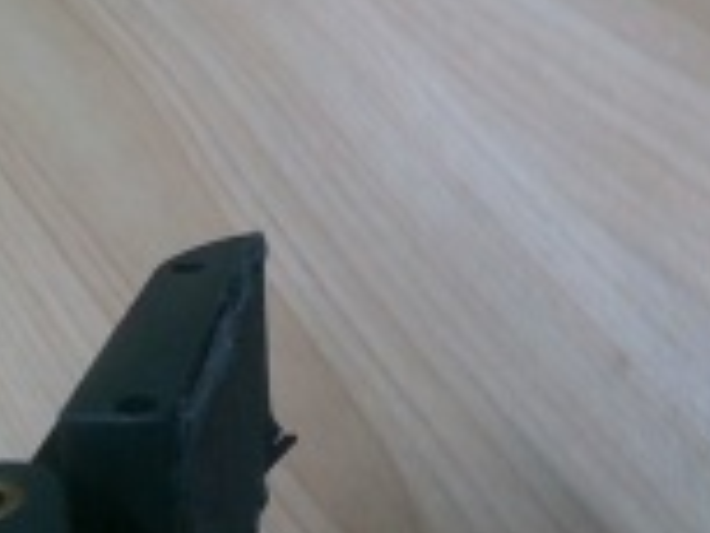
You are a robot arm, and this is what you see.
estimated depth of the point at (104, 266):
147 mm
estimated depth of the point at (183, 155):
156 mm
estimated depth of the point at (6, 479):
70 mm
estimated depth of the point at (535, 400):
132 mm
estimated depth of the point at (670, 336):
136 mm
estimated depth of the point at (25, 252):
149 mm
